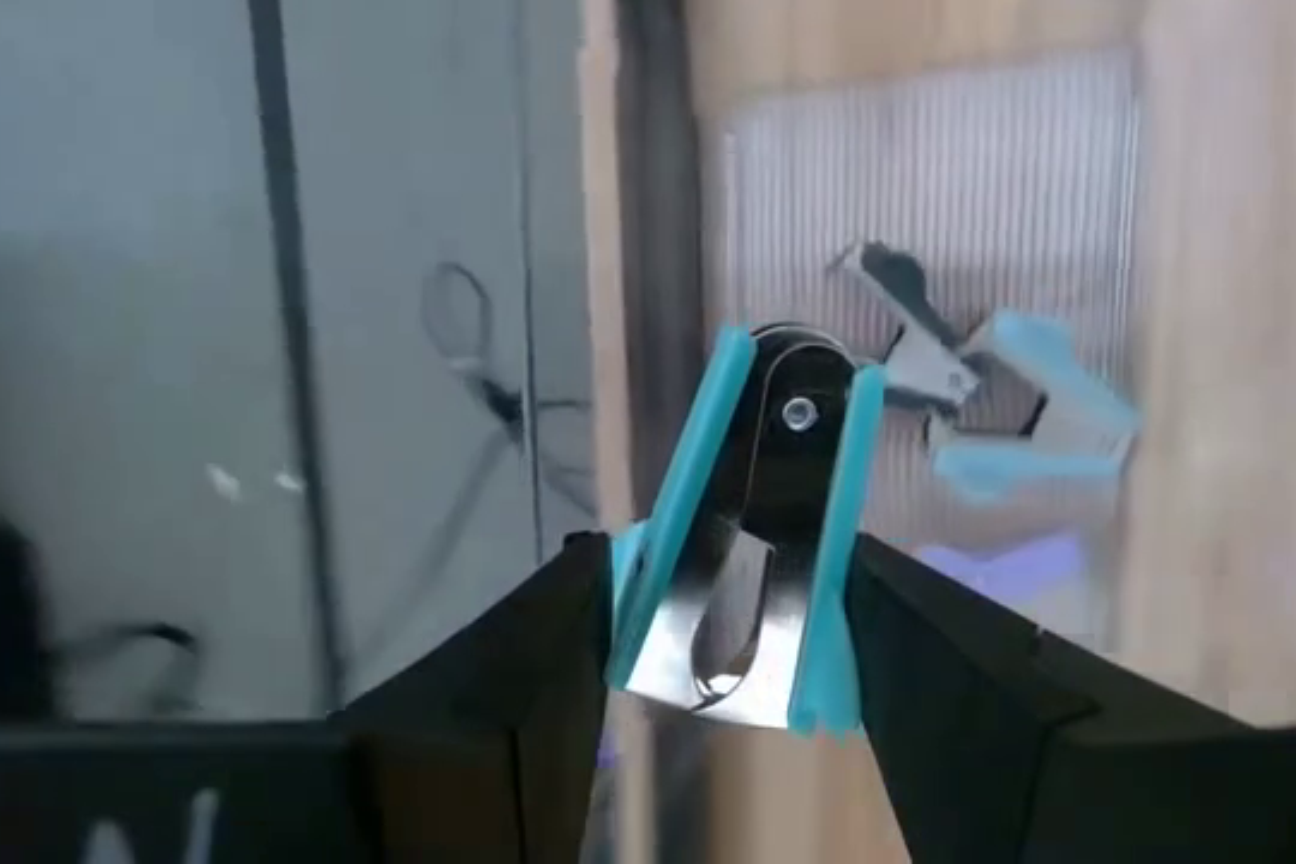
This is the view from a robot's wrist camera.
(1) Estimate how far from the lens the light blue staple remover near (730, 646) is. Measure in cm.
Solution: approx. 10.4 cm
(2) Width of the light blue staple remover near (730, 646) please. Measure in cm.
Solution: approx. 2.6 cm
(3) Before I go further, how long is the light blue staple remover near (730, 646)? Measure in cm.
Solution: approx. 5.3 cm
